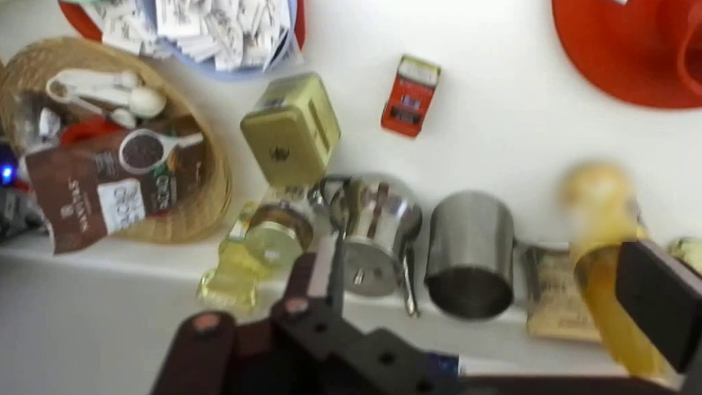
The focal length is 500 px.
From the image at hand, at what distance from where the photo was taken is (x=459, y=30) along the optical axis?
490 millimetres

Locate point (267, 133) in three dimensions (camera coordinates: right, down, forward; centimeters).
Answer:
(-8.5, -6.5, 51.8)

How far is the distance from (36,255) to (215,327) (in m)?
0.746

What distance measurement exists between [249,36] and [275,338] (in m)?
0.420

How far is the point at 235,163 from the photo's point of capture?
25.99 inches

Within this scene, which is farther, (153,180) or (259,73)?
(153,180)

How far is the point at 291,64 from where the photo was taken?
548 mm

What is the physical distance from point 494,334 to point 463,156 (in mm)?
220

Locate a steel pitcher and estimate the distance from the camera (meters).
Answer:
[471, 250], 0.531 meters

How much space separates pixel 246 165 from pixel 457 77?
29.6 cm

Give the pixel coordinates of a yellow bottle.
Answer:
(608, 310)

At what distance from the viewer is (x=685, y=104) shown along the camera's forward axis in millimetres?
465

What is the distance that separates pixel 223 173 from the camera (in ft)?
2.047

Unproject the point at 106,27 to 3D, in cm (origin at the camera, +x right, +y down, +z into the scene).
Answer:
(-25.0, -17.5, 53.4)

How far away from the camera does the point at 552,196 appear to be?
58.3 cm

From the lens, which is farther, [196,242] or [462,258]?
[196,242]

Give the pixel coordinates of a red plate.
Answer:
[601, 40]

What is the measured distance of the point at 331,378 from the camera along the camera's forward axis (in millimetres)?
97

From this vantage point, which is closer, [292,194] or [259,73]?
[259,73]

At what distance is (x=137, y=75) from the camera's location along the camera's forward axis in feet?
1.850
